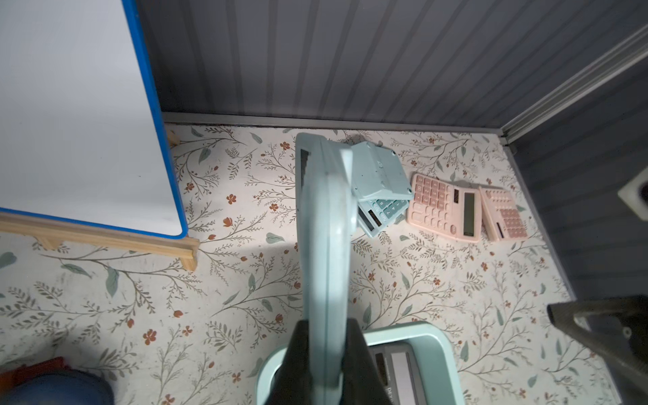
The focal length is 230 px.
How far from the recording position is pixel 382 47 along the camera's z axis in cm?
39.0

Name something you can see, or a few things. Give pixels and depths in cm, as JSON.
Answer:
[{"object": "calculator", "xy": [325, 227], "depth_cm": 5.8}]

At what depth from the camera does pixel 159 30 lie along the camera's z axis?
323 millimetres

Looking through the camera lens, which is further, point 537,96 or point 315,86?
point 537,96

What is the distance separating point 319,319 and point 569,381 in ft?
2.181

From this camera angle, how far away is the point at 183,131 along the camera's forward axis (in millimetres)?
415

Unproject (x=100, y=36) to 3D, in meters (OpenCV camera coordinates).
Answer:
(-0.140, -0.097, 0.142)

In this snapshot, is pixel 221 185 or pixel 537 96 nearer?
pixel 221 185

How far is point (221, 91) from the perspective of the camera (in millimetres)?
429

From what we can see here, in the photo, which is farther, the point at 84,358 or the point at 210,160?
the point at 210,160

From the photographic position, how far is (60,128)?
0.186 meters

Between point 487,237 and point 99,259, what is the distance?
0.707 m

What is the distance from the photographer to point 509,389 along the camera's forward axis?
40.0 centimetres

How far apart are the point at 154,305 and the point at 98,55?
29.7cm

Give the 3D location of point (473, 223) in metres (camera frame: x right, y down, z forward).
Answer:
(0.305, 0.041, 0.462)

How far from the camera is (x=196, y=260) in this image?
34.3 cm

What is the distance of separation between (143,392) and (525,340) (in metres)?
0.638

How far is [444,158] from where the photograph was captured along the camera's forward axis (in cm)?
55.6
